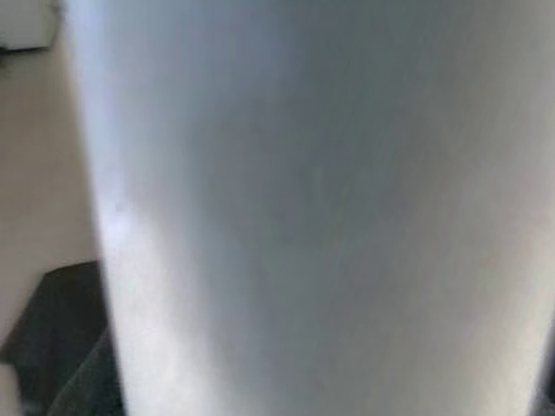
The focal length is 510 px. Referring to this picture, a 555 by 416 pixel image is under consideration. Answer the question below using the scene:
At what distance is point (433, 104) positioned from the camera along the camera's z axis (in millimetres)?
47

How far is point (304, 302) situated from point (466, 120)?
0.076 feet

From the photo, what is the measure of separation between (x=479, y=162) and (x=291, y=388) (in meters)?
0.03

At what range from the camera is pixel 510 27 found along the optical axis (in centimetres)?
4.6

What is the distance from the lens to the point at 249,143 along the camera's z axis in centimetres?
4.8

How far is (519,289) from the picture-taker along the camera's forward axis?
0.06 m

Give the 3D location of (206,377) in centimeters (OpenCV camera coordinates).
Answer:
(-0.8, 1.9, 5.7)

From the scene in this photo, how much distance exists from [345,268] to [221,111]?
0.02 meters

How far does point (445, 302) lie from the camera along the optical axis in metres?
0.05

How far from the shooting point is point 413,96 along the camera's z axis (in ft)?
0.15

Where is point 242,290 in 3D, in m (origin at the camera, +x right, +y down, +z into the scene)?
(-0.004, 0.009, 0.052)

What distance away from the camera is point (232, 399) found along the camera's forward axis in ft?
0.19

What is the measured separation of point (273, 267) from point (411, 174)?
16mm

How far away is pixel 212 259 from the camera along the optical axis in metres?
0.05

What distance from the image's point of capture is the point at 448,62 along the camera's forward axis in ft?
0.15

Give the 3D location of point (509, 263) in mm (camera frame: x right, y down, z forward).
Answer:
(24, 6, 55)

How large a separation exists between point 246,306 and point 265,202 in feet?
0.04
